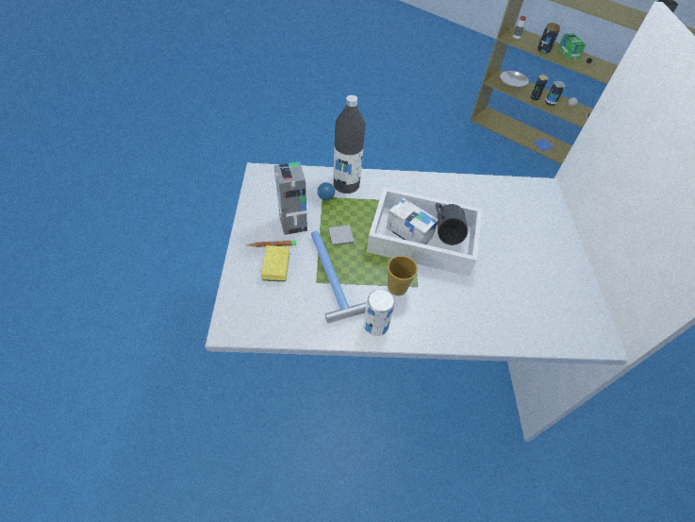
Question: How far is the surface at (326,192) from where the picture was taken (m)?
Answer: 1.34

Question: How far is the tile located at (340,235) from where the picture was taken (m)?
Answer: 1.29

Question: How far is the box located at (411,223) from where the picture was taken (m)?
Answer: 1.23

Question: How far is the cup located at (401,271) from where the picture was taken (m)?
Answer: 1.18

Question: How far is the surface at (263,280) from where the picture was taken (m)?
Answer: 1.19

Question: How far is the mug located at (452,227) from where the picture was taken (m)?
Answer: 1.32

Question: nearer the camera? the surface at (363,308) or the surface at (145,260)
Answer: surface at (363,308)

